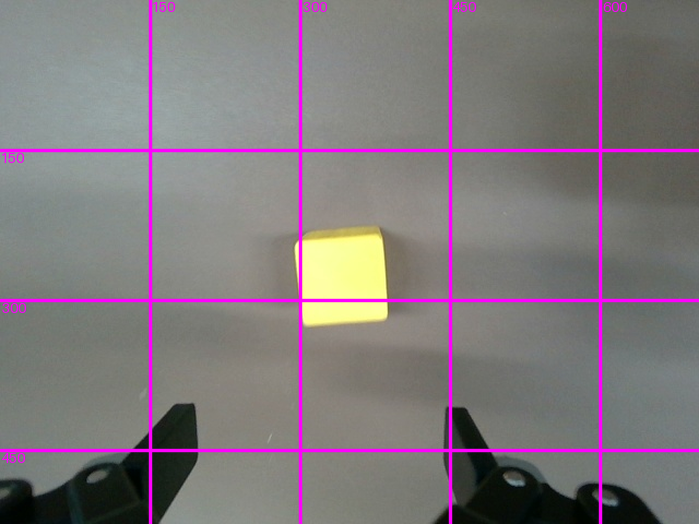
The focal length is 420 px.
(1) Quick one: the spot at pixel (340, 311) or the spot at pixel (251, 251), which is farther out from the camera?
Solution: spot at pixel (251, 251)
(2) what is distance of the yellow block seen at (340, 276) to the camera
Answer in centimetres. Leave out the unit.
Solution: 23.7
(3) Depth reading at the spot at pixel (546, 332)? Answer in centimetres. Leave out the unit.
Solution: 29.3
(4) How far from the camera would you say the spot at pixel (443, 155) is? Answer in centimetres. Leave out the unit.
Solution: 27.2
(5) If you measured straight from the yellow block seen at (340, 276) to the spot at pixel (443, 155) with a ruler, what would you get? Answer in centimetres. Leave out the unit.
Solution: 10.7
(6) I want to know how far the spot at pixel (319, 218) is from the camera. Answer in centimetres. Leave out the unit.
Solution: 28.1
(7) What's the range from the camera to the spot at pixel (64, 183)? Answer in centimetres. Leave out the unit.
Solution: 28.0
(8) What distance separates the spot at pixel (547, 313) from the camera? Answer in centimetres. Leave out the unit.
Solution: 29.0
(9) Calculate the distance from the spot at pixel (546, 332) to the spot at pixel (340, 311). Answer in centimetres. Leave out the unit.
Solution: 15.3
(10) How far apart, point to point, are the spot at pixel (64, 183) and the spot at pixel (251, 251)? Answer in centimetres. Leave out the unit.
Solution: 13.2
